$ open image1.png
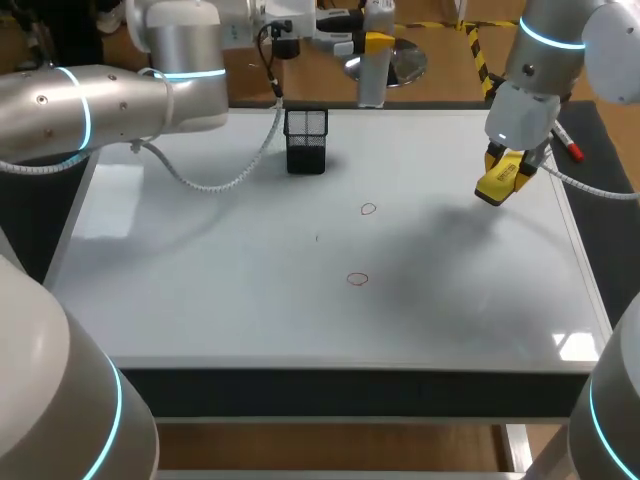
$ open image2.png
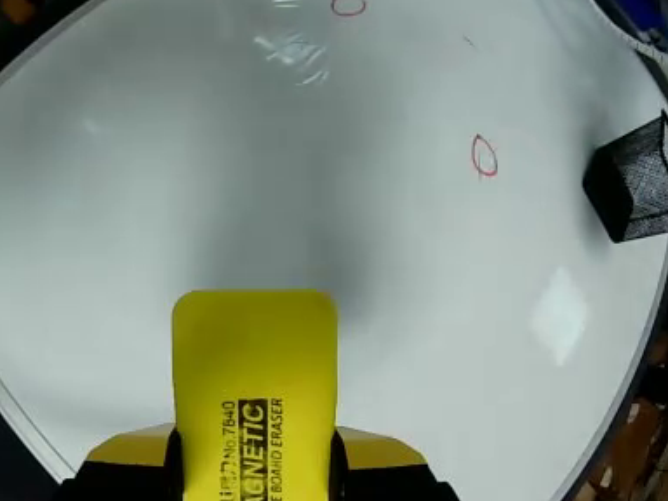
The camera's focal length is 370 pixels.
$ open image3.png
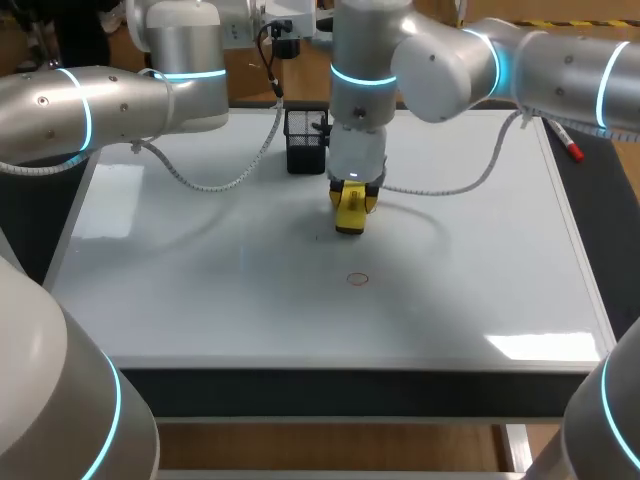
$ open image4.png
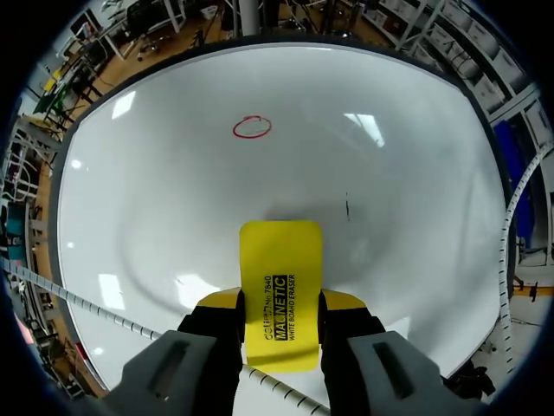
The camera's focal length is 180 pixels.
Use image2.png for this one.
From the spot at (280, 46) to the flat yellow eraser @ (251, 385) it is 22.5 centimeters.
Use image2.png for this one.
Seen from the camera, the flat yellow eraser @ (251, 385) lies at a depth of 8.8 centimeters.
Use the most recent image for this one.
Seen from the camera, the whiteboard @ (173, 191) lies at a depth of 14.0 centimeters.
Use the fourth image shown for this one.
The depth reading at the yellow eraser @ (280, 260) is 9.4 centimeters.
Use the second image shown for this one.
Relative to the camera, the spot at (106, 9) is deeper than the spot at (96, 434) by 4.3 centimeters.
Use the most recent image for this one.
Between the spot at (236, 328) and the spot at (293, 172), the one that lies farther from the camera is the spot at (293, 172).
